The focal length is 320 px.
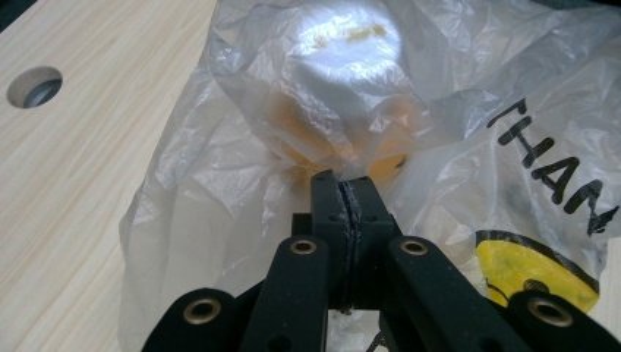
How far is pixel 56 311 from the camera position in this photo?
215 mm

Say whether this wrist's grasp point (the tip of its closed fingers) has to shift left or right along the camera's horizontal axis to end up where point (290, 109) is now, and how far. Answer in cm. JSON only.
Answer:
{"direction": "left", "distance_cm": 1.8}

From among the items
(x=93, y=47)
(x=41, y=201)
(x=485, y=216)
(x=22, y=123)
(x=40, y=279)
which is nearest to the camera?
(x=485, y=216)

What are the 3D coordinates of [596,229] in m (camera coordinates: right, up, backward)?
(0.155, -0.029, -0.170)

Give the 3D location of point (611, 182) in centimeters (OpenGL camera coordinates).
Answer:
(16.3, -0.4, -17.1)

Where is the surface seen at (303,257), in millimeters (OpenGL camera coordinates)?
(-2, -18, -72)

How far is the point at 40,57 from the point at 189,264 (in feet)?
0.951

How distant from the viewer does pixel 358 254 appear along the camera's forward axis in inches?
3.29

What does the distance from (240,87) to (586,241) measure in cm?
20.3

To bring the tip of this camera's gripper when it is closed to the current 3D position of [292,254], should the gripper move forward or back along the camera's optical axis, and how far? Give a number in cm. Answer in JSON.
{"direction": "back", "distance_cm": 4.1}

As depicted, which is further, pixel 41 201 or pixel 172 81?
pixel 172 81

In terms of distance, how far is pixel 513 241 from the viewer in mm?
175

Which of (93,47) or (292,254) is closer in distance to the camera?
(292,254)

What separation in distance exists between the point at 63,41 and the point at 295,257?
0.382 metres

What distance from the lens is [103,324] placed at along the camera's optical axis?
0.211 metres

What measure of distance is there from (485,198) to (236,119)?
151mm

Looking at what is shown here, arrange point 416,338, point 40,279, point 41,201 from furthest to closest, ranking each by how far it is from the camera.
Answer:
point 41,201 → point 40,279 → point 416,338

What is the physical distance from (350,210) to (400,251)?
0.022 m

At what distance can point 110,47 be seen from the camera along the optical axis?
1.031 ft

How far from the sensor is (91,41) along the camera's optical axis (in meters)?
0.318

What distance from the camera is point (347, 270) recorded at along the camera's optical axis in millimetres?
84

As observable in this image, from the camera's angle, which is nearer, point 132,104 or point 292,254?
point 292,254

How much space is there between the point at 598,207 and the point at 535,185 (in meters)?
0.031

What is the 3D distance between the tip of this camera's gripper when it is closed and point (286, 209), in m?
0.057

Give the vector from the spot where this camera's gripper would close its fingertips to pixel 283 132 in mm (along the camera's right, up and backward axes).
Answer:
(-22, 28, -36)

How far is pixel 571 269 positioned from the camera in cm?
16.8

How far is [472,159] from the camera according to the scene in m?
0.190
